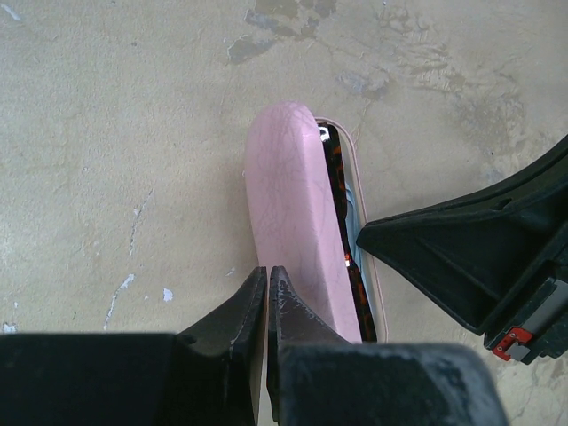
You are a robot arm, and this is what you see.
Query: Work out how far the point at (116, 74) is from the camera's viewpoint. (Unit: inches)
Result: 7.1 inches
Query: camera to the point at (302, 59) distance pls
(Unit: inches)
Result: 8.9 inches
Query: What is the true 3D distance from the point at (302, 59) to the point at (116, 74)? (Unit: inches)
Result: 4.5 inches
Query: what is distance between the point at (240, 280) and the point at (27, 264)
(Unit: inches)
Result: 4.2 inches
